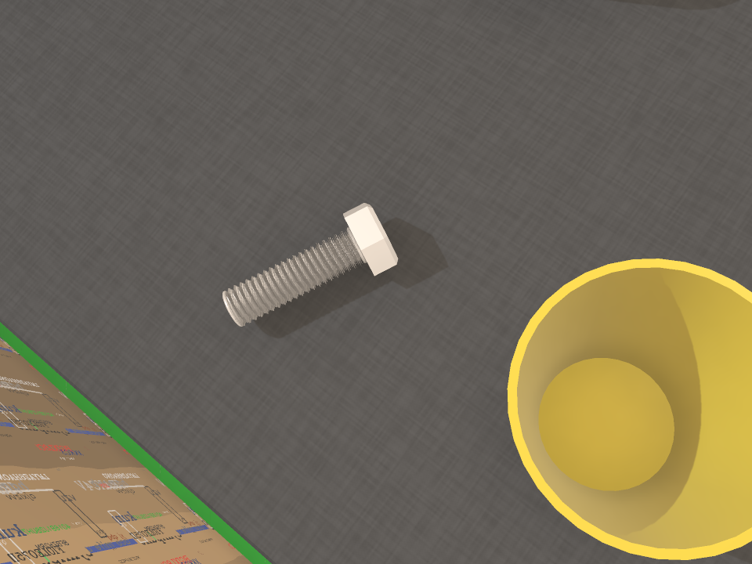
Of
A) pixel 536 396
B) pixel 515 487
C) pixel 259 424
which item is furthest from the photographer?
pixel 259 424

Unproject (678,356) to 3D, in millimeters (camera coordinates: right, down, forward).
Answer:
(121, 30, 282)

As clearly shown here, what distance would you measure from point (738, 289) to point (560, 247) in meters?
0.12

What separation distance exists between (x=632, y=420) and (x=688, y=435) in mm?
25

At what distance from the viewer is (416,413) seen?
33.1cm

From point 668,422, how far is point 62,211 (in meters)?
0.33

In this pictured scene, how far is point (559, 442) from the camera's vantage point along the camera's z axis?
0.31 metres

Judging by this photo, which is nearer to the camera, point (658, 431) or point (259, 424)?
point (658, 431)

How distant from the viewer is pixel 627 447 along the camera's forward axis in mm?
310

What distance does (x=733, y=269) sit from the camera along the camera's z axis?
32.7 centimetres

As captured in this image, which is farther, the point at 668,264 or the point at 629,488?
the point at 629,488

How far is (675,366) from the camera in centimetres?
29.0

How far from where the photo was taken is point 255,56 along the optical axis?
395mm

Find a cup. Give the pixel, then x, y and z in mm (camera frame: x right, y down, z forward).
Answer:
[641,407], at (118, 56, 313)

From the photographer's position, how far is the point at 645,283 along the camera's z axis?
241mm

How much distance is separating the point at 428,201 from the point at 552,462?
139mm

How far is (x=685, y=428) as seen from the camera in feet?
0.97

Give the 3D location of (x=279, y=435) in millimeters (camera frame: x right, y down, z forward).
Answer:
(-46, 73, 338)
